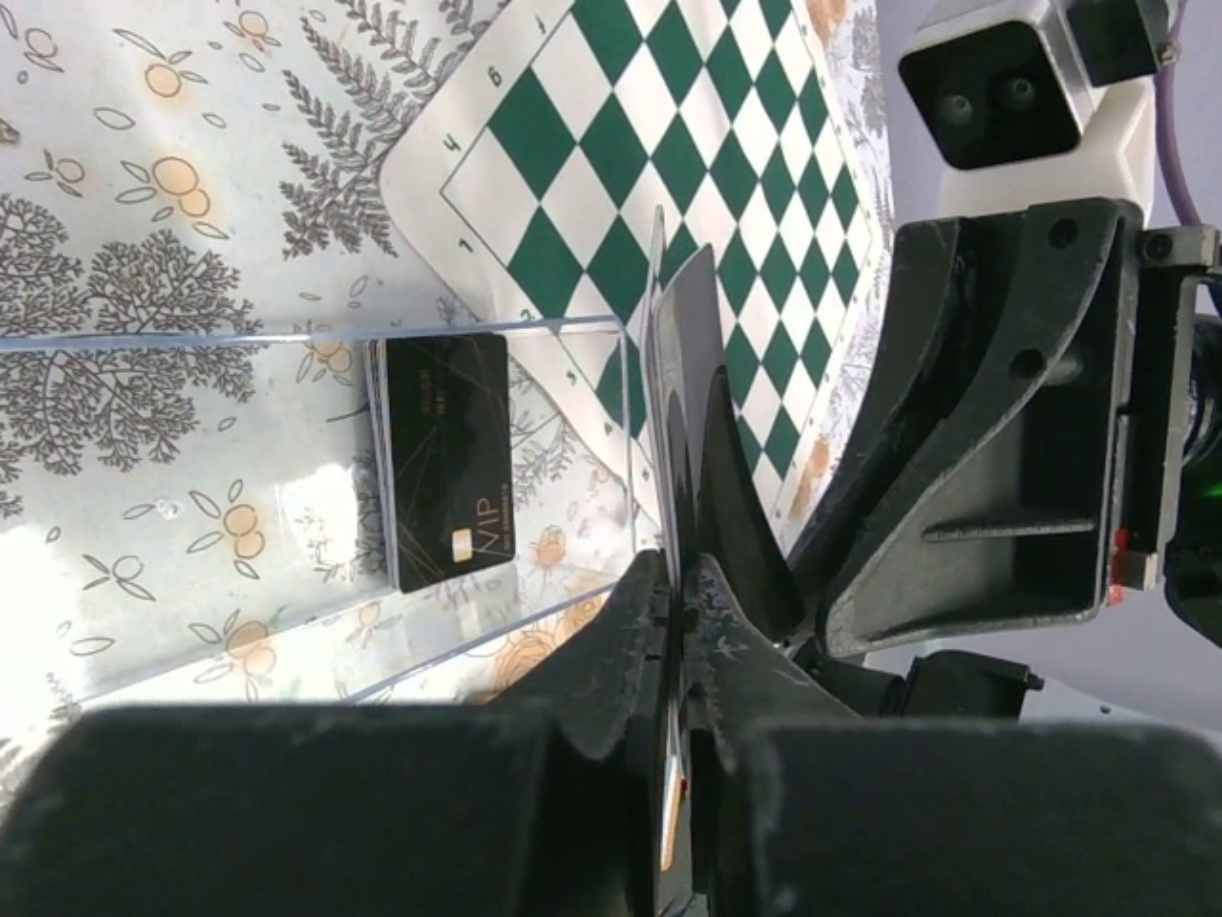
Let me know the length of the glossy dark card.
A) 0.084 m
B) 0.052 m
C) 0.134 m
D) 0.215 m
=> A
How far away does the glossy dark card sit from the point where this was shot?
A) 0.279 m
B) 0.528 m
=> A
